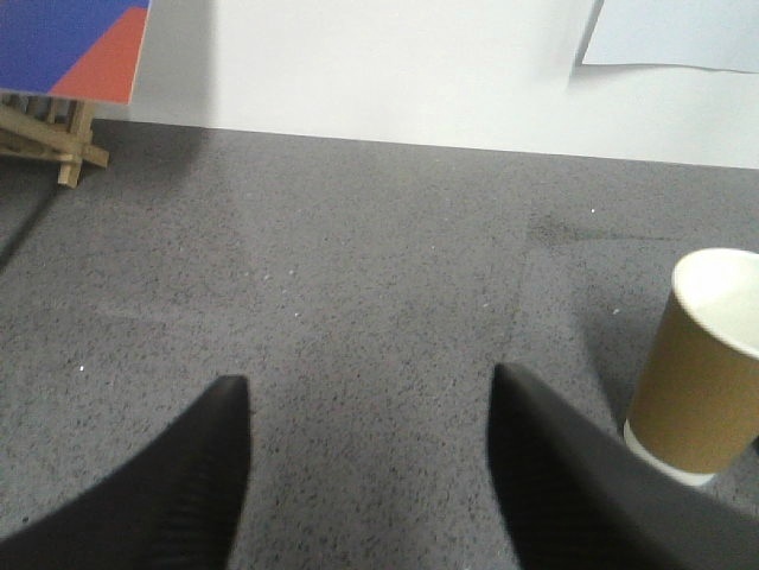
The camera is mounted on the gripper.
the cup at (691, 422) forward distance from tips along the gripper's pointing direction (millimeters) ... 167
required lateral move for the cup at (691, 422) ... right
